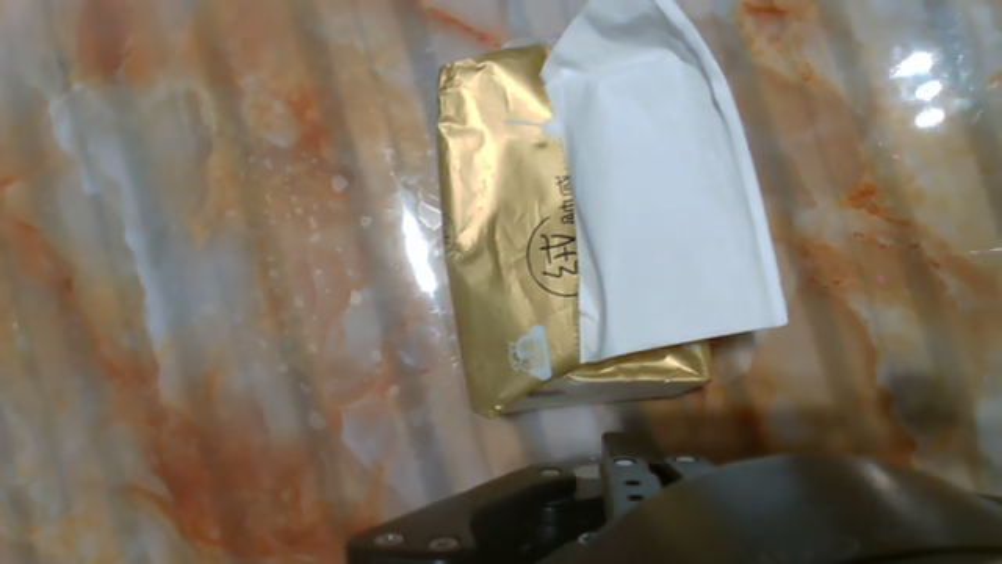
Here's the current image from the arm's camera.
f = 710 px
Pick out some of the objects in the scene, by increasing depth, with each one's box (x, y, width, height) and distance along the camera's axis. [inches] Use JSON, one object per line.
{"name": "white paper packet", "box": [542, 0, 246, 362], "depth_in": 9.4}
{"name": "gold foil package", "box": [438, 45, 271, 372], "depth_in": 10.4}

